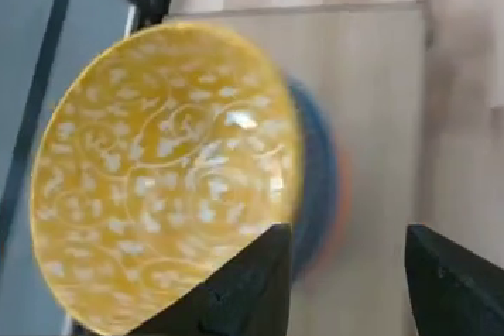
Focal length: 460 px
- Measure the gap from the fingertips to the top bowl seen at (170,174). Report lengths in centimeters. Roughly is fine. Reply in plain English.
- Approximately 11 cm.
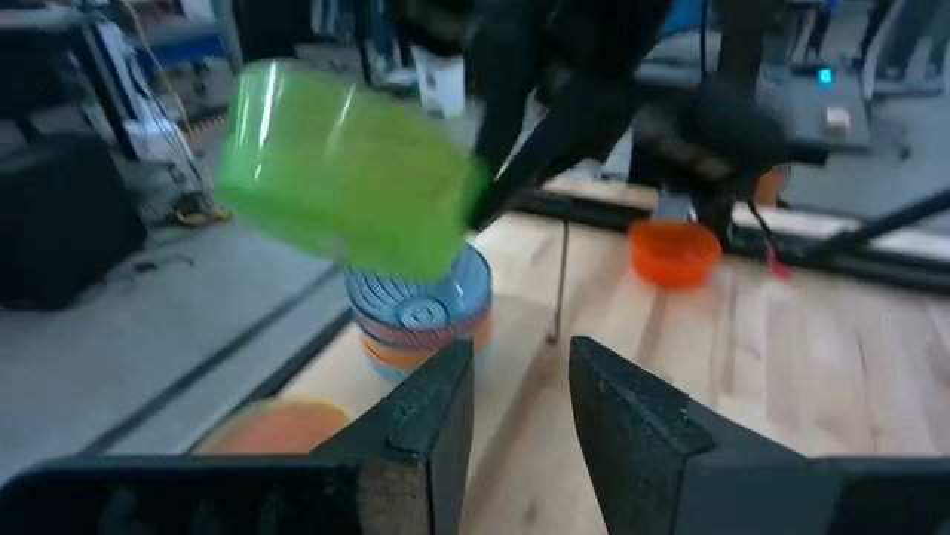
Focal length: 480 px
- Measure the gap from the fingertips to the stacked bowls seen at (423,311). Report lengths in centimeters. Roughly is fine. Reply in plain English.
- Approximately 27 cm.
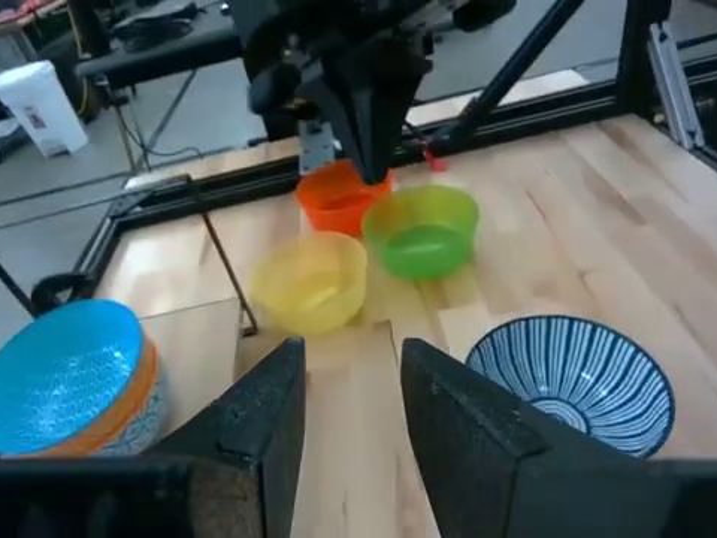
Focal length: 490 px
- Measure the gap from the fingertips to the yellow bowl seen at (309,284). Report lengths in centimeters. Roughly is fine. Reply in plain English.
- Approximately 42 cm.
